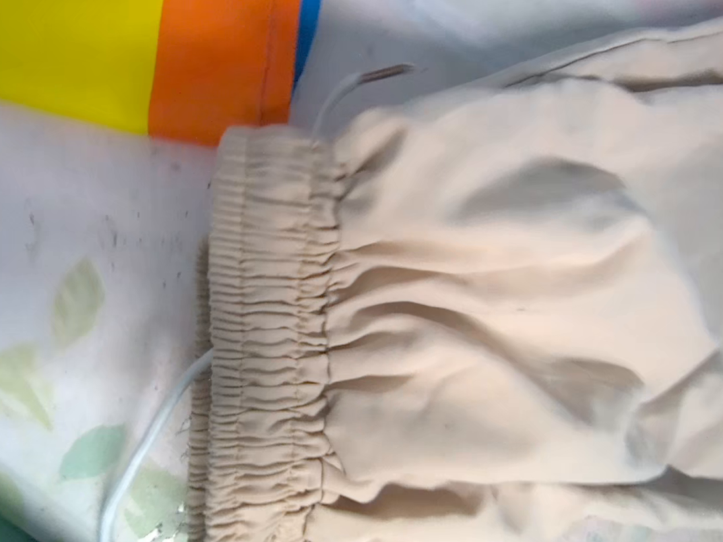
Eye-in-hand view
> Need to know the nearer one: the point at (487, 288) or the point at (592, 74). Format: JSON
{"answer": "point at (487, 288)"}
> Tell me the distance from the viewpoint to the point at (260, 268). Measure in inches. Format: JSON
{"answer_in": 5.8}
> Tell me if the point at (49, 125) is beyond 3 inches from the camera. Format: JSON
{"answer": true}
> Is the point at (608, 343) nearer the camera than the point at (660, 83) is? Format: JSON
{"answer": true}
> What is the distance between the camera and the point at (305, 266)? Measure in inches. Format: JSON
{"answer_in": 6.0}
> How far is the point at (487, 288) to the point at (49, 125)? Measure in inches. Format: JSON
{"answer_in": 6.8}
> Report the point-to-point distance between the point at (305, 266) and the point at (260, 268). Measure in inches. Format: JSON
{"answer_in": 0.6}
